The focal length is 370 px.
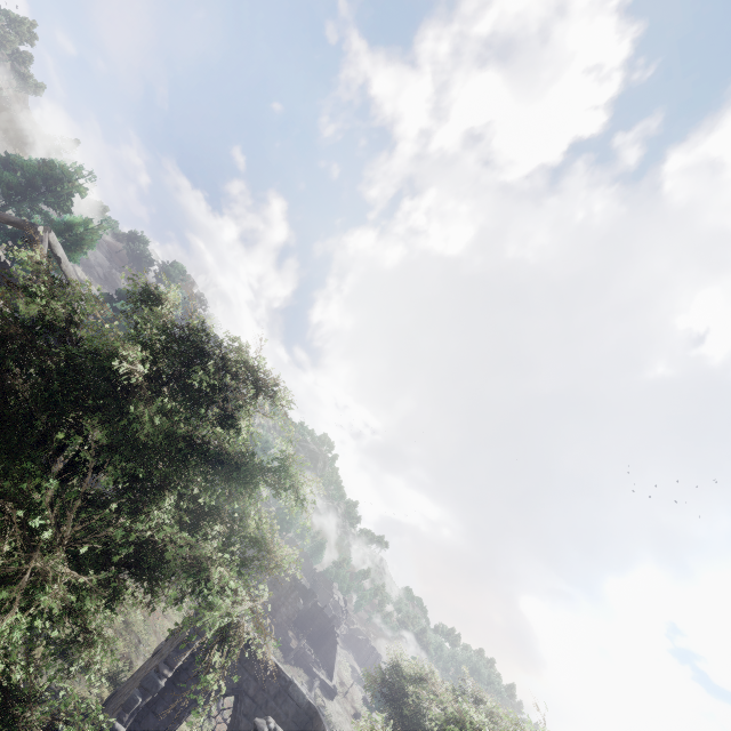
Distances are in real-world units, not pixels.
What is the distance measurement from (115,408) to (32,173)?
115 ft

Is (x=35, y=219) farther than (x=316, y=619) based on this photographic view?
No

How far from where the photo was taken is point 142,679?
35.4 ft

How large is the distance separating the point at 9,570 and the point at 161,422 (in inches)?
88.4

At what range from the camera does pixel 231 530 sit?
7703 millimetres

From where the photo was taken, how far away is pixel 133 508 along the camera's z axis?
20.8 feet

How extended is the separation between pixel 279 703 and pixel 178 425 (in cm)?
1319

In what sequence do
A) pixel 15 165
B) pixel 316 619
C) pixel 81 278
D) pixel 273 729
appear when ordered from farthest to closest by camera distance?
pixel 81 278 > pixel 316 619 > pixel 15 165 > pixel 273 729

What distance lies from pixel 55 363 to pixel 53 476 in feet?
10.7

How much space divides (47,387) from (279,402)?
3.56 m

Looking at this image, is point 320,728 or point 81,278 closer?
point 320,728

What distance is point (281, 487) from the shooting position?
6113 millimetres

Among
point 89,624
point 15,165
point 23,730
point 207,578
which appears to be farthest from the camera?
point 15,165

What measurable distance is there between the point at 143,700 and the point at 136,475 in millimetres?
9024

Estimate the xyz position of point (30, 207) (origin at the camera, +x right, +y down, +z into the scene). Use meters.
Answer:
(-26.10, -12.31, 28.45)

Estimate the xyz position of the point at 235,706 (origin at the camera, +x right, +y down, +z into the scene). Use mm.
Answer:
(-4434, 11660, 12500)

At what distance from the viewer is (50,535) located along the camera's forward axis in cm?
382

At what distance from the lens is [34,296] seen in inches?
240

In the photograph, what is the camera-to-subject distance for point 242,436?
6.87 metres

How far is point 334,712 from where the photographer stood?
37625 millimetres

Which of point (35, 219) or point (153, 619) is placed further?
point (35, 219)

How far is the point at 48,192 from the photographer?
28891 mm

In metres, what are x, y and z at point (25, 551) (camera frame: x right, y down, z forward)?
(-3.49, 1.91, 3.75)
